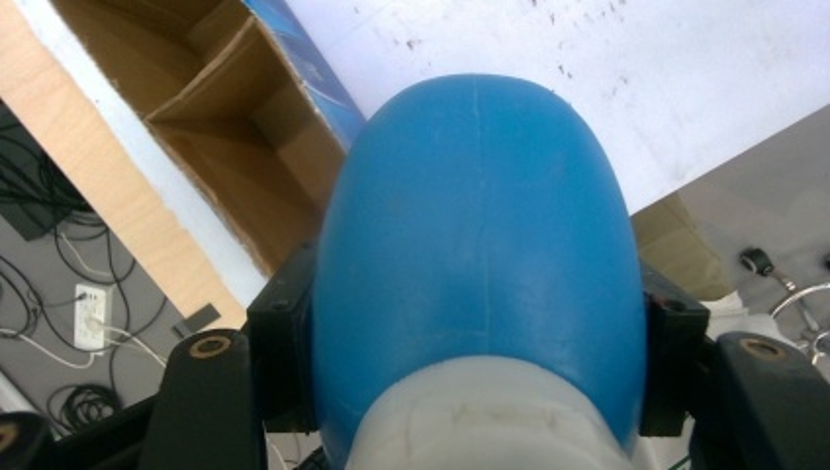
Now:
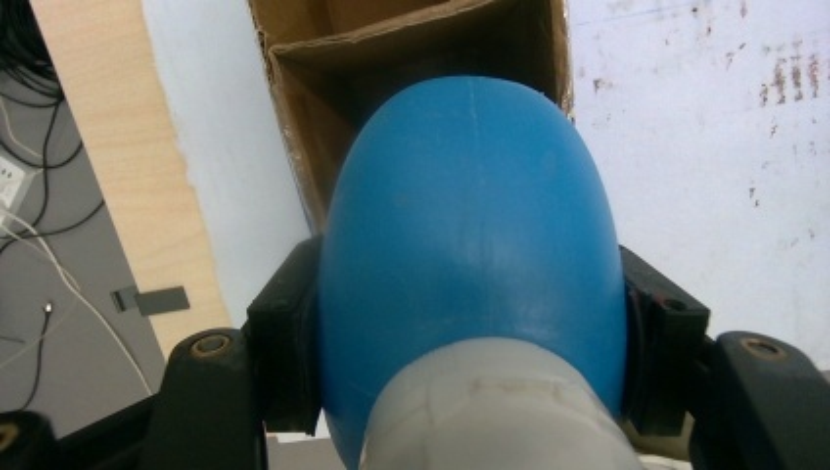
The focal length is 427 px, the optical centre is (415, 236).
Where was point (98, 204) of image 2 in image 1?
[164, 295]
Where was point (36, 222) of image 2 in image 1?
[126, 326]
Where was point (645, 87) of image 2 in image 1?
[444, 31]
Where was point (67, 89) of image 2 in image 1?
[89, 199]
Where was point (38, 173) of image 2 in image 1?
[113, 288]
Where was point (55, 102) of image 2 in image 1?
[105, 229]
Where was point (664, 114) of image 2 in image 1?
[467, 43]
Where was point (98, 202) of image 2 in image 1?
[163, 293]
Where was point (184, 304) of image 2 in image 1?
[216, 315]
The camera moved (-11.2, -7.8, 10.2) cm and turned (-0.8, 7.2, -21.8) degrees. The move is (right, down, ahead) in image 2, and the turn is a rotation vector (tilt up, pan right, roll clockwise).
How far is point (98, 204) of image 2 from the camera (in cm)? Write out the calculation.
Same point in image 1: (164, 295)
Lens distortion: small
With the camera's turn undone = (164, 295) rotated by (0.8, -7.2, 21.8) degrees = (83, 177)
Shift in y = 177 - 204 = -27 px
Pixels from centre = 177 - 236 = -59 px
Depth = (focal length × move down - pixels from centre × move ahead) / shift = (427 × (-7.8) - (-59) × 10.2) / (-27) = (-3330.6 - (-601.8)) / (-27) = -2728.8 / (-27) = 101.1 cm
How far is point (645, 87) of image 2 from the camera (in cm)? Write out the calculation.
Same point in image 1: (444, 31)
Lens distortion: small
With the camera's turn undone = (444, 31) rotated by (0.8, -7.2, 21.8) degrees = (466, 42)
Shift in x = 466 - 645 = -179 px
Pixels from centre = 466 - 415 = 51 px
Depth = (focal length × move right - pixels from centre × move ahead) / shift = (427 × (-11.2) - 51 × 10.2) / (-179) = (-4782.4 - 520.2) / (-179) = -5302.6 / (-179) = 29.6 cm
